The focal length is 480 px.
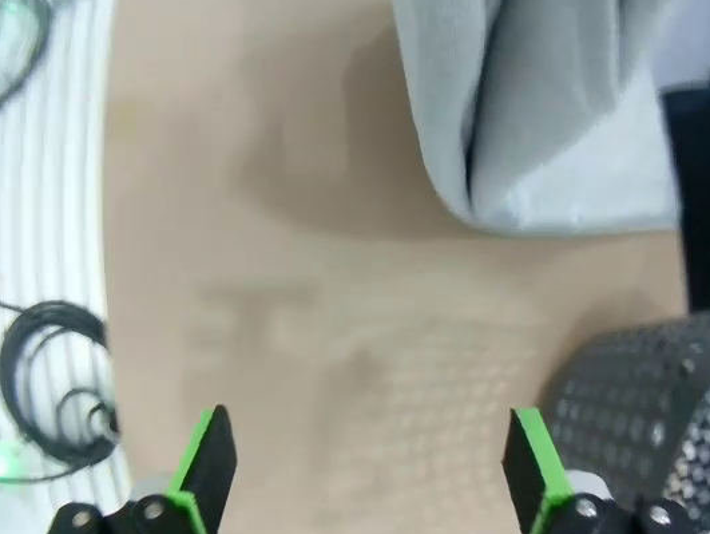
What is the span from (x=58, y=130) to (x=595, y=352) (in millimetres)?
621

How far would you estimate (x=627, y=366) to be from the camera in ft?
1.056

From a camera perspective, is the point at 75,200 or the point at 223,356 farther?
the point at 75,200

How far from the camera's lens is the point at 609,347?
372 millimetres

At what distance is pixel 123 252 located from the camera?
35.9 centimetres

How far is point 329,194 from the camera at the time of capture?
397 mm

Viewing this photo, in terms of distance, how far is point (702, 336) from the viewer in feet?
0.868

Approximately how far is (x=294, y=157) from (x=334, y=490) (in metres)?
0.280

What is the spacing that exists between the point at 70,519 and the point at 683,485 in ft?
1.762

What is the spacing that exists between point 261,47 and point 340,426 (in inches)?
13.05

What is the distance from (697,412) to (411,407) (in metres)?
0.233

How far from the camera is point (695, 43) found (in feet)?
5.615

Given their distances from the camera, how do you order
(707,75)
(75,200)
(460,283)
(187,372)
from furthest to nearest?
(707,75) → (75,200) → (460,283) → (187,372)

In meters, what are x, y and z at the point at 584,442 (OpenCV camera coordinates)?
(0.176, 0.134, 0.327)

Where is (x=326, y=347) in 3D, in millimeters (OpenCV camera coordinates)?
(-23, 64, 387)

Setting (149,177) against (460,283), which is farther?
(460,283)

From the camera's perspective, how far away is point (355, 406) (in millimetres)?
388

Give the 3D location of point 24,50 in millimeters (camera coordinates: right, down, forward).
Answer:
(-424, -281, 476)

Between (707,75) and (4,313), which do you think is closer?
(4,313)

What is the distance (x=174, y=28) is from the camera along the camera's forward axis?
37.8cm

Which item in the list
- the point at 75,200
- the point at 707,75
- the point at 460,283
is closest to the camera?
the point at 460,283

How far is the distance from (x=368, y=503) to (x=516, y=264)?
0.252 m

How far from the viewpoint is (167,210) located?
0.369 m
